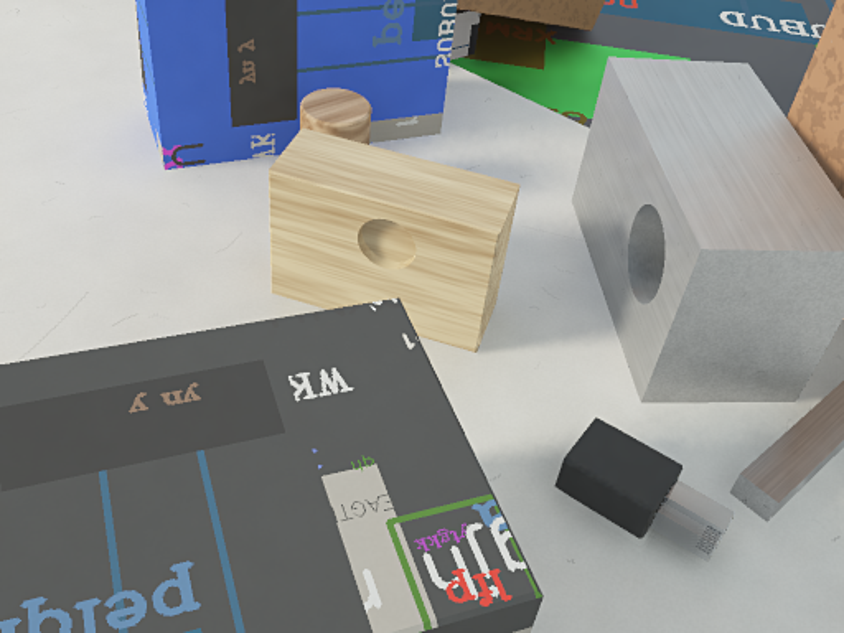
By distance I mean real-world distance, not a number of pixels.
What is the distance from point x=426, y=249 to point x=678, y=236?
6.3cm.
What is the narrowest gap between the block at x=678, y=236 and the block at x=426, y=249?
3.4cm.
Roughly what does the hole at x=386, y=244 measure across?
1.6cm.
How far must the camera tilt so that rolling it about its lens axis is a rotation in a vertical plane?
43 degrees.
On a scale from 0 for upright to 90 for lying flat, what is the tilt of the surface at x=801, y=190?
90 degrees.
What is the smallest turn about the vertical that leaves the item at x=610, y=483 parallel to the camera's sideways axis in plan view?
36 degrees.
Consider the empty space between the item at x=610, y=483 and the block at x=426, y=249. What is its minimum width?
4.1cm.
